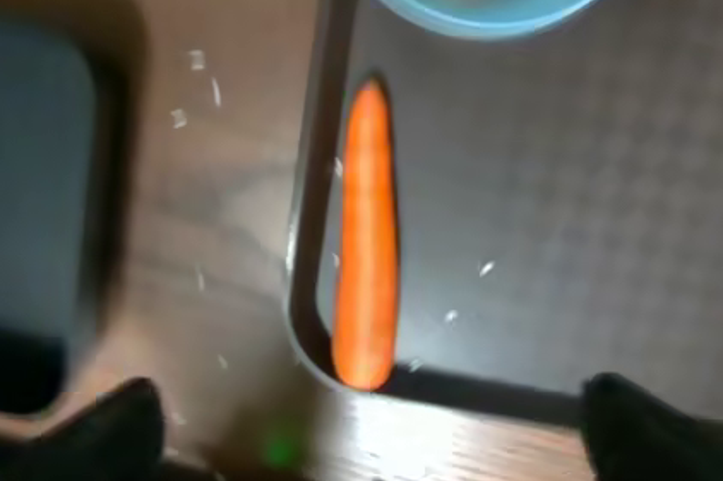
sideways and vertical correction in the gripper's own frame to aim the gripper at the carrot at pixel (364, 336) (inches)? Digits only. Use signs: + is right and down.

-0.2, 3.8

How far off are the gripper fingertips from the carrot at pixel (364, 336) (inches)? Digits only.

6.6

